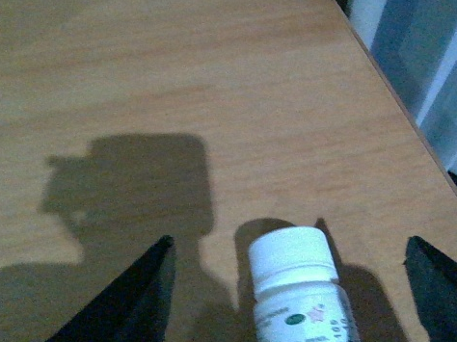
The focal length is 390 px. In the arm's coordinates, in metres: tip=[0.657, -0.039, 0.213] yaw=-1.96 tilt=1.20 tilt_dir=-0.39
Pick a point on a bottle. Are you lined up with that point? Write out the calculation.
Bottle: at (300, 315)
Spot straight below the gripper: (281, 284)
Offset right in the image ≈ 0.005 m
Offset up in the image ≈ -0.009 m
Image right, in the arm's axes = (cos(yaw), sin(yaw)) = (cos(-1.96), sin(-1.96)) = (-0.379, -0.925)
Image up, in the arm's axes = (-sin(yaw), cos(yaw)) = (0.925, -0.379)
Move = offset right × image right + offset up × image up = 0.005 × (-0.379, -0.925) + (-0.009) × (0.925, -0.379) = (-0.010, -0.001) m
Target = tip + move = (0.657, -0.039) + (-0.010, -0.001) = (0.647, -0.040) m
Distance to move = √((-0.010)² + (-0.001)²) = 0.010 m
Lined up (within 0.02 m)? 0.010 < 0.02, so yes
